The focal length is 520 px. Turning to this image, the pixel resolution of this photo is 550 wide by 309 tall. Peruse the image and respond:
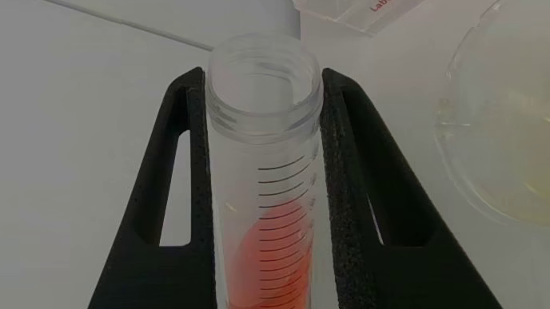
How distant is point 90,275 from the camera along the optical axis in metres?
0.339

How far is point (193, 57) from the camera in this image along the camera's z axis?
0.437 metres

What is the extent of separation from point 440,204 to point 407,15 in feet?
0.481

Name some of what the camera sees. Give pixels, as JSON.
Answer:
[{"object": "tube", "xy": [264, 198]}]

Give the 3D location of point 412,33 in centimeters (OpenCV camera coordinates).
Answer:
(10.1, -9.1, 39.0)

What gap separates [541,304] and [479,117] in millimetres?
121

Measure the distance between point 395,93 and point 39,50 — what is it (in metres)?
0.268

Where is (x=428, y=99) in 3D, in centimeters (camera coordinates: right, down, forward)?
(10.5, -3.9, 36.7)

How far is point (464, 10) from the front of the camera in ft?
1.151

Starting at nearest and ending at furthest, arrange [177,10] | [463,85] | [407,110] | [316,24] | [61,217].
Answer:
1. [463,85]
2. [61,217]
3. [407,110]
4. [177,10]
5. [316,24]

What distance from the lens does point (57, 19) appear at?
0.376 m

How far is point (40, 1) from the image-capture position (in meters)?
0.371

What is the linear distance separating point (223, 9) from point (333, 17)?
12.8cm

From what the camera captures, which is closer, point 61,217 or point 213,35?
point 61,217

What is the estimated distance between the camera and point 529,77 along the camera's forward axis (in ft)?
0.773

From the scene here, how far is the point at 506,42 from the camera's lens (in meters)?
0.219

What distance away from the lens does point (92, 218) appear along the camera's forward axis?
0.351 metres

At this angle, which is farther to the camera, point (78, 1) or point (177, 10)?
point (177, 10)
